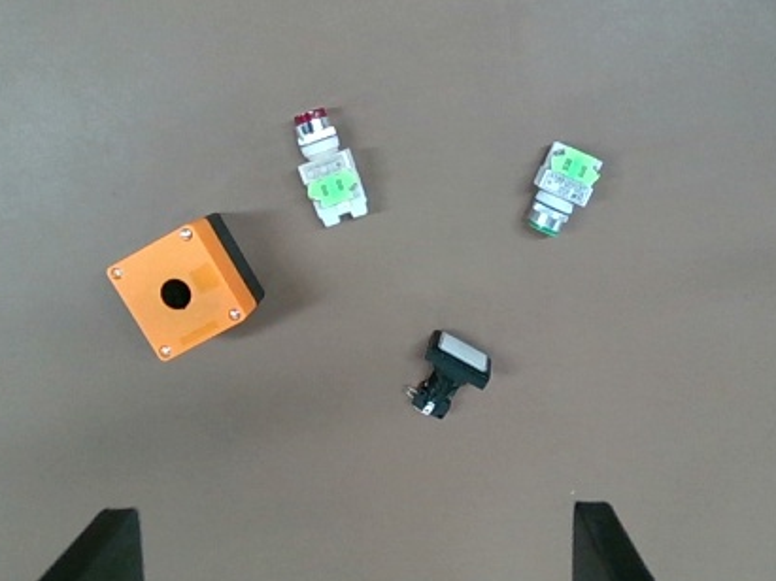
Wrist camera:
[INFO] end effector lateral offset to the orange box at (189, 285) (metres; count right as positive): -0.140
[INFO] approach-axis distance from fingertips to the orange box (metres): 0.339
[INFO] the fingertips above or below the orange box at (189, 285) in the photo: below
